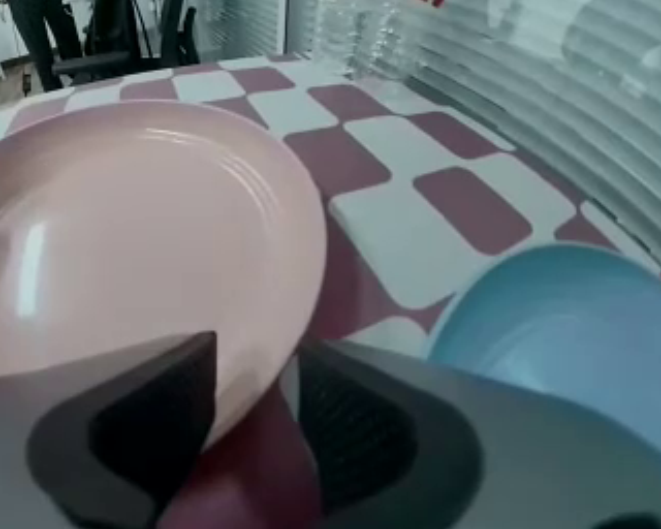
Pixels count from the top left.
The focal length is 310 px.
The spot at pixel (416, 125) and the pink plate at (91, 263) sit about 30 cm from each other.
The spot at pixel (155, 125) sits 20 cm from the camera.
Between the spot at pixel (416, 125) and the spot at pixel (50, 352), the one lying at greater depth is the spot at pixel (416, 125).
The camera's distance to the spot at pixel (476, 164) is greater than its distance to the spot at pixel (122, 300) by 13 cm.
Along the camera's viewing axis, the pink plate at (91, 263) is 14 cm out.
